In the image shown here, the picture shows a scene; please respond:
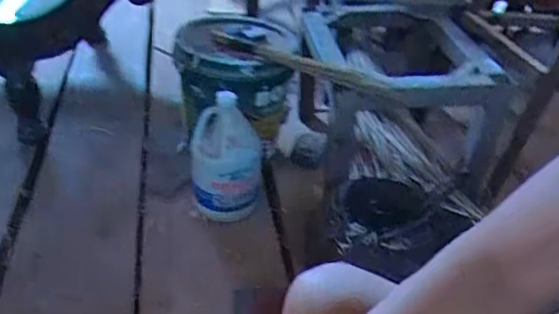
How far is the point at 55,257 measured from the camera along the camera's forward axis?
1.249 meters

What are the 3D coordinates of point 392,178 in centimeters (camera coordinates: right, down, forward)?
(25.5, 4.9, 114.7)

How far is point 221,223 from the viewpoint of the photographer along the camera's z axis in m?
1.141

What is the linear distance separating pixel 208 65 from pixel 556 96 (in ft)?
2.578

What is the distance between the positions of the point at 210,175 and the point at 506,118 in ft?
2.174

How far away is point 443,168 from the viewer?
1.200 meters

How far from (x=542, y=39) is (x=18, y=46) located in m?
1.588

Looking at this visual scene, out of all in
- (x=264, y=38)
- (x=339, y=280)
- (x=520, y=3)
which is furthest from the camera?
(x=520, y=3)

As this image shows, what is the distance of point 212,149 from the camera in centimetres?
105.2

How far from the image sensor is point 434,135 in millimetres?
1319

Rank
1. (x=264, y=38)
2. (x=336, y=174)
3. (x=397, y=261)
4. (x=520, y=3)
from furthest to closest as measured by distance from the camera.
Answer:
(x=520, y=3) → (x=336, y=174) → (x=264, y=38) → (x=397, y=261)

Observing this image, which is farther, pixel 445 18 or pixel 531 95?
pixel 445 18

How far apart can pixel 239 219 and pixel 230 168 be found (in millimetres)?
141

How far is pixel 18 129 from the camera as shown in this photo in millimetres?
1315

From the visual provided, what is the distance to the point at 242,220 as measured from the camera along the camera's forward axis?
115.6cm

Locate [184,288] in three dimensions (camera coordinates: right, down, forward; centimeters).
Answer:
(-18.7, 26.0, 100.6)

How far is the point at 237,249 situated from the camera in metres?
1.163

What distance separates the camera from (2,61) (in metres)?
1.300

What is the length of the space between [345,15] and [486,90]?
40.0 centimetres

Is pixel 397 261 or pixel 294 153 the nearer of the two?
pixel 397 261

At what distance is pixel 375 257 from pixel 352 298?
1.465 feet

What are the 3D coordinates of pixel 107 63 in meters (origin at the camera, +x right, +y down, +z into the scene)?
(-0.617, -0.333, 1.826)

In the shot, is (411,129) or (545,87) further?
(411,129)
